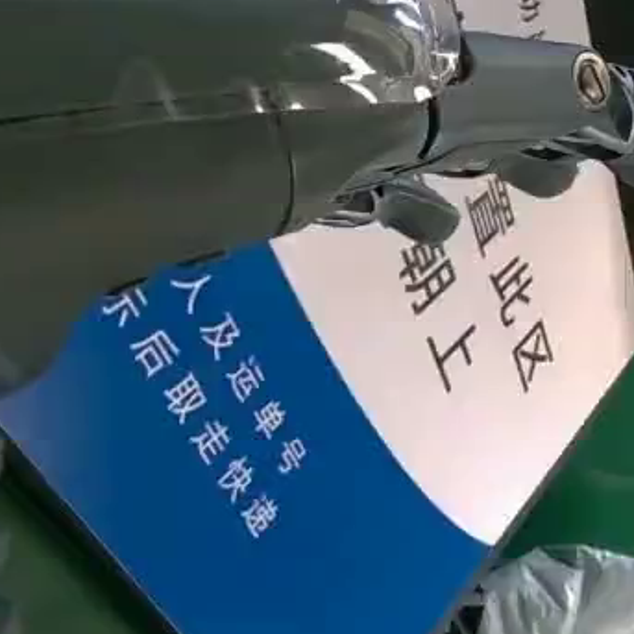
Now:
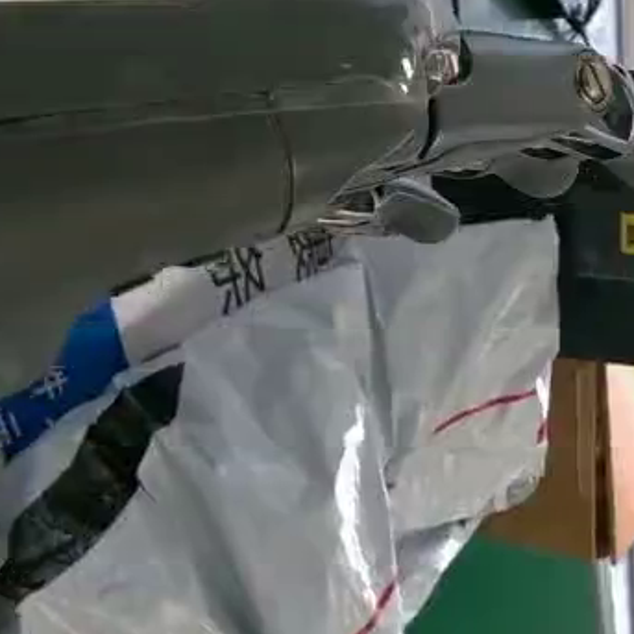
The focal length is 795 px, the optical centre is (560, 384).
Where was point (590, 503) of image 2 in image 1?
out of view
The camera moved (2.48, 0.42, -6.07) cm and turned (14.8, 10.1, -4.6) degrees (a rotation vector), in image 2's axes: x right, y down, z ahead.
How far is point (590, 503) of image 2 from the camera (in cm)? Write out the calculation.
Match in image 1: out of view, so can't triangulate
Depth by eye ≈ 56.1 cm
